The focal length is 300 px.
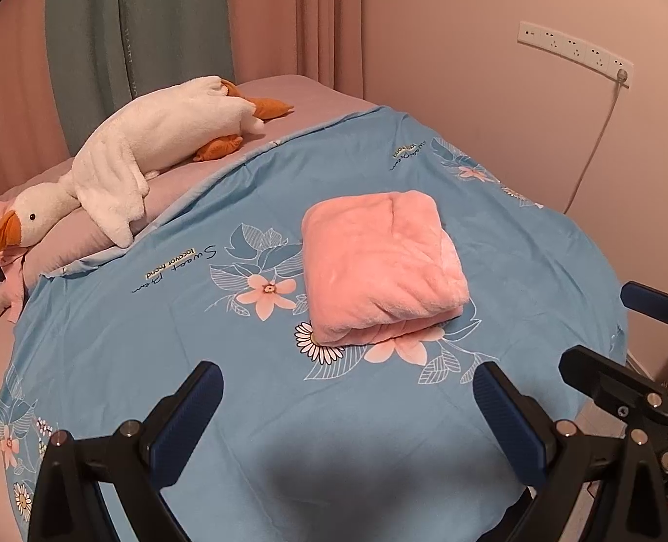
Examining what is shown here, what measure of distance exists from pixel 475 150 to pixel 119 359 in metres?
1.287

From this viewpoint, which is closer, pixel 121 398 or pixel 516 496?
pixel 516 496

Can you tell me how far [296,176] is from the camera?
61.4cm

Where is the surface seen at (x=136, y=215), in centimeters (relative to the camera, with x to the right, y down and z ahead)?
(-39.4, -11.3, 49.3)

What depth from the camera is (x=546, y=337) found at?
1.124 feet

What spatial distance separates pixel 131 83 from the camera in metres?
0.814

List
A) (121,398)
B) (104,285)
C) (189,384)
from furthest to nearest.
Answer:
(104,285) → (121,398) → (189,384)

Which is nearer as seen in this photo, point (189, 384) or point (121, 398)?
point (189, 384)

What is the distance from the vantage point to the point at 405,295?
301 mm

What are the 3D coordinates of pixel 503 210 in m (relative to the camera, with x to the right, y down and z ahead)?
(0.342, -0.125, 0.529)

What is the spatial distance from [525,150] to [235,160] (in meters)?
0.943

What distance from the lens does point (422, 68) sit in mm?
1048

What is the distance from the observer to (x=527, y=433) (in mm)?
62

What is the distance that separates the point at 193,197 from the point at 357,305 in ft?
1.378

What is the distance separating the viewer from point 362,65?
1.326 metres

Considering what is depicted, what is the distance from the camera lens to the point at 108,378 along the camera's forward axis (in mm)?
322

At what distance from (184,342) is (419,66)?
1346 mm

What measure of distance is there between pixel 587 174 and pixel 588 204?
102 millimetres

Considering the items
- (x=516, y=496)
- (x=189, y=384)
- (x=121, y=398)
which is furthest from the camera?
(x=121, y=398)

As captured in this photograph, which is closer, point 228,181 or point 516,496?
point 516,496

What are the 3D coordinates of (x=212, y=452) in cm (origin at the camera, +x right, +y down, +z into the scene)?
(-13.7, 19.8, 26.6)

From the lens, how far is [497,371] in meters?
0.093

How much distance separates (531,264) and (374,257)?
312 mm
